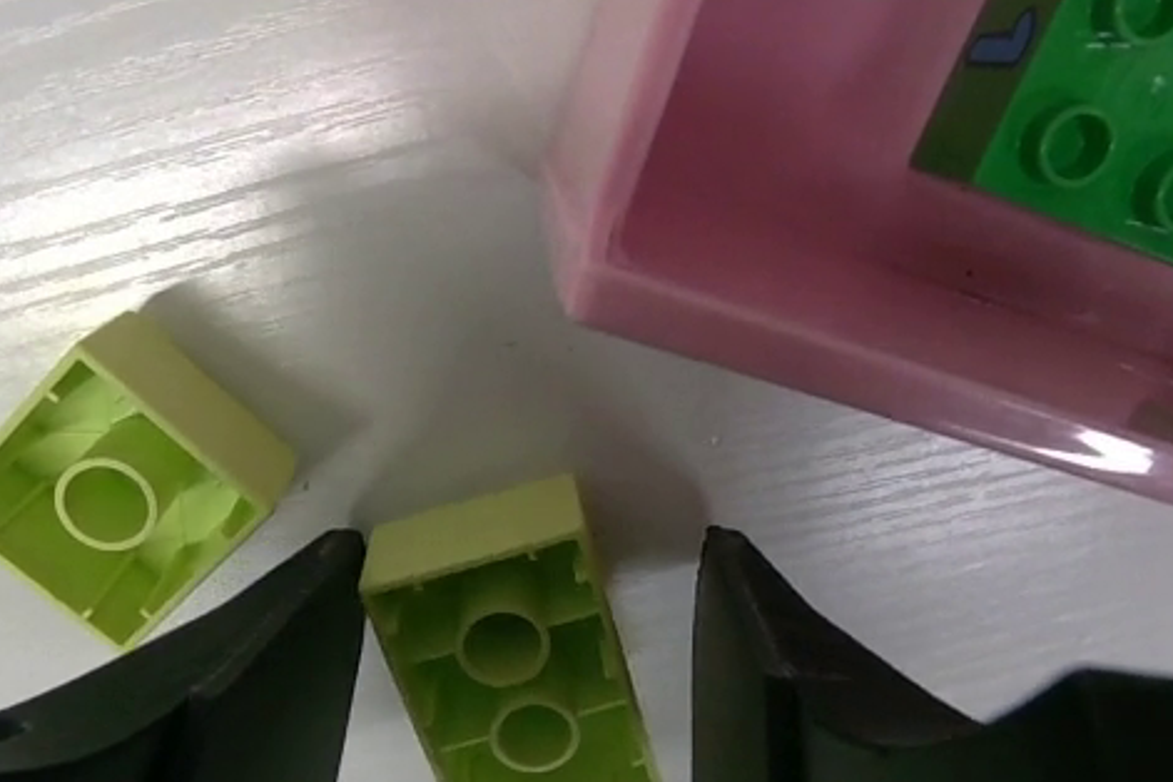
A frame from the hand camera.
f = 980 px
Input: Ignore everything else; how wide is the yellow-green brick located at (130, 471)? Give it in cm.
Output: 3.1 centimeters or so.
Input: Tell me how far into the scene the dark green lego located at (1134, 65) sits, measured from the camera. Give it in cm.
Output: 11.0 centimeters or so.
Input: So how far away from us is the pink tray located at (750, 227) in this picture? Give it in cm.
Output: That's 13.5 centimeters.
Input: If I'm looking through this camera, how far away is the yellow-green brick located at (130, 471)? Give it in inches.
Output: Maybe 4.9 inches.
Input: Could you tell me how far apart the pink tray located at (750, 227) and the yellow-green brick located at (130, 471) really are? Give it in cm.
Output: About 8.8 centimeters apart.
